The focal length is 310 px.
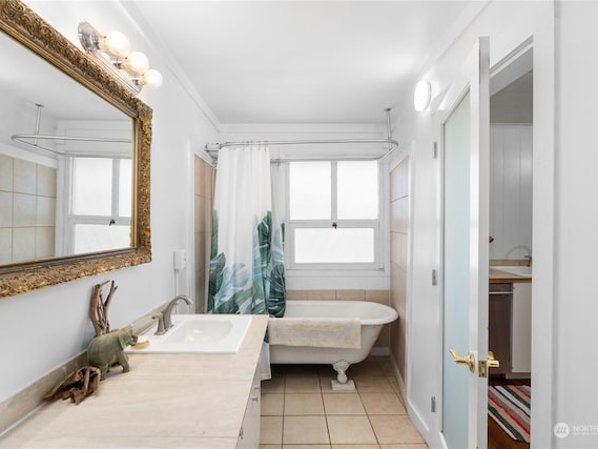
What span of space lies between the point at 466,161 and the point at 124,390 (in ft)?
5.29

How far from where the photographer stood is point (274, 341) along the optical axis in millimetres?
2488

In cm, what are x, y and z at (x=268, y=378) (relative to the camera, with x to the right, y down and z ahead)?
(-24, 120, 245)

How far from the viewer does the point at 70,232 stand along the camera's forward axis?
1076 millimetres

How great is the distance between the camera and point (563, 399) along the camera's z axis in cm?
93

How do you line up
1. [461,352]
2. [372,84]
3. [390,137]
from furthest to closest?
[390,137], [372,84], [461,352]

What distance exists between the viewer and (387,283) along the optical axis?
328cm

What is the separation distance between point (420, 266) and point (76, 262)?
1889mm

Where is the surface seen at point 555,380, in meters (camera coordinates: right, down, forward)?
(0.77, 0.47, 0.95)

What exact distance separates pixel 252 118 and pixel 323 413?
262 cm

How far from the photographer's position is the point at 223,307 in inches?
98.1

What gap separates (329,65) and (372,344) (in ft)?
7.05

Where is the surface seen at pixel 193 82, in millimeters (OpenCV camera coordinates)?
(-769, -1037, 2282)

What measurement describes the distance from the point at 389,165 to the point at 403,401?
83.1 inches

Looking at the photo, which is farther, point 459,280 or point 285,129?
point 285,129

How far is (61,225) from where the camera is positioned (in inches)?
40.6

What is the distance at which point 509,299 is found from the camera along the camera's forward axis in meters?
2.62

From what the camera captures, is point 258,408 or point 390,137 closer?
point 258,408

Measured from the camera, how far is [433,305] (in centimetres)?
186

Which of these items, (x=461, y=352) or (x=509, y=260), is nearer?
(x=461, y=352)

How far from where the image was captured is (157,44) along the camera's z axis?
1.74 metres

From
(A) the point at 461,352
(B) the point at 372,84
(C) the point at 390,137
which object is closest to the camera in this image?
(A) the point at 461,352

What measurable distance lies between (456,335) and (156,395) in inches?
52.3
